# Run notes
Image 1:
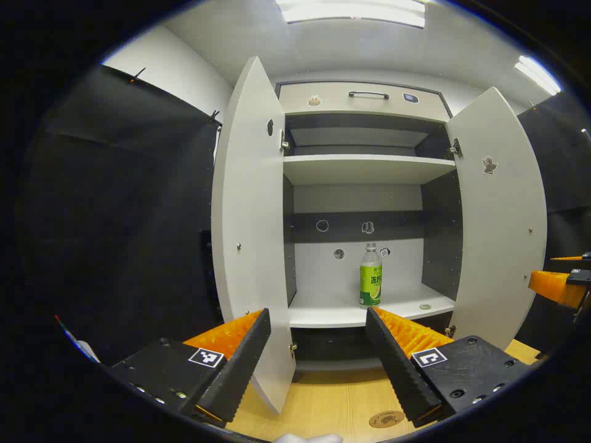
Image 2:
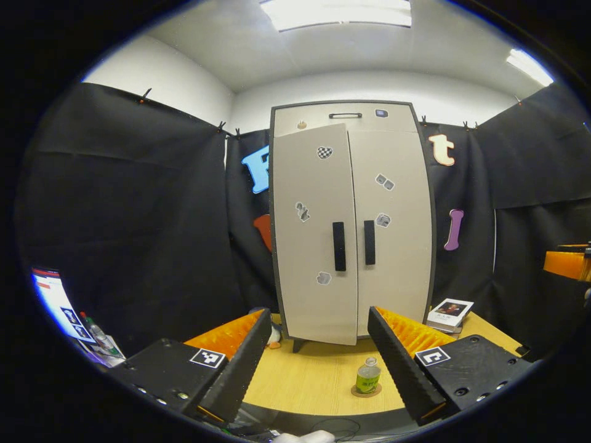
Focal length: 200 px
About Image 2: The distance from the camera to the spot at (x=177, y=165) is 0.917 m.
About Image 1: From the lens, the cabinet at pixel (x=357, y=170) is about 0.530 m away.
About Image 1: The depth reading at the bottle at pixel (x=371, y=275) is 0.501 m.
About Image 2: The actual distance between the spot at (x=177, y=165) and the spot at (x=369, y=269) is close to 1.082 m.
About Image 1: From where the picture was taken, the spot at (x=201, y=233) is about 0.996 m away.
